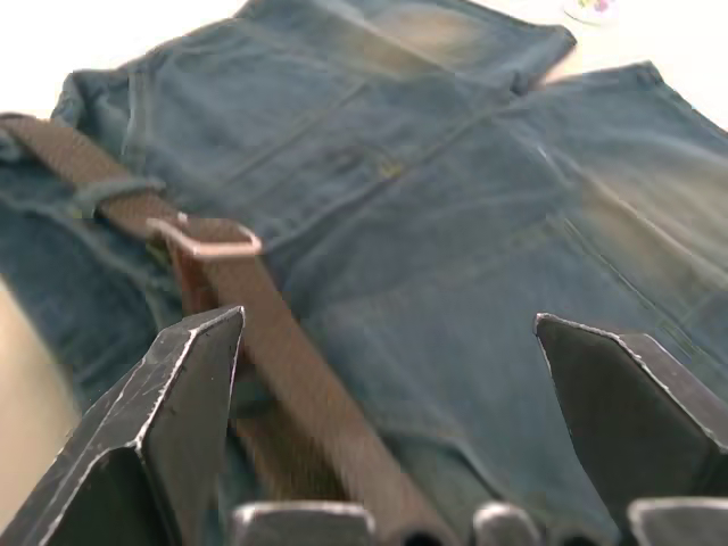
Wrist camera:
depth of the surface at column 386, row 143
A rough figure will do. 12in
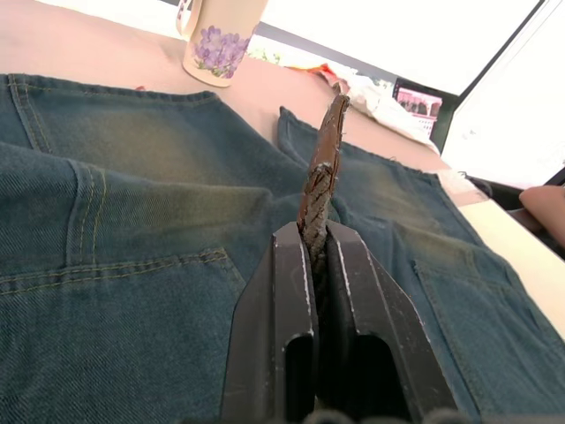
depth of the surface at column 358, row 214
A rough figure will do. 14in
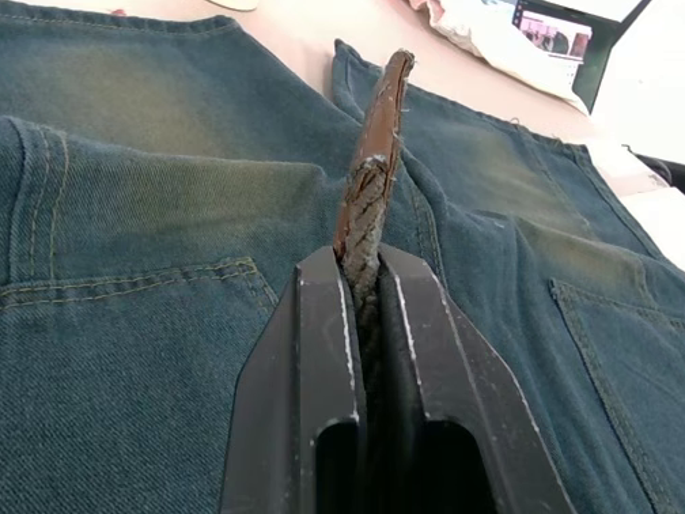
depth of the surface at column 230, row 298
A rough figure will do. 8in
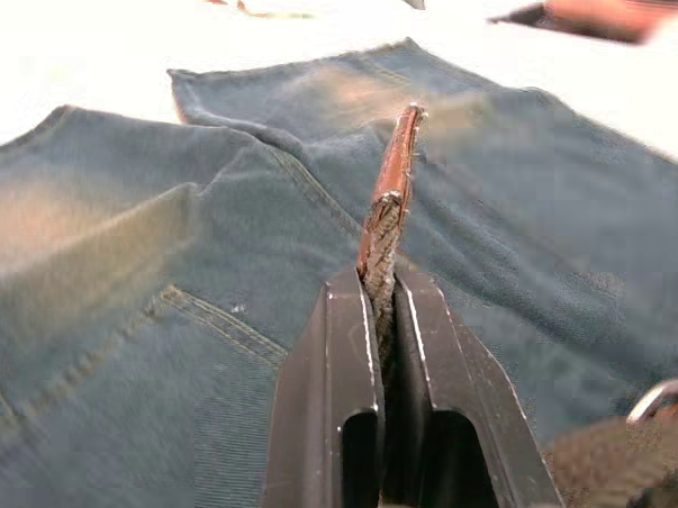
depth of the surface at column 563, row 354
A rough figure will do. 7in
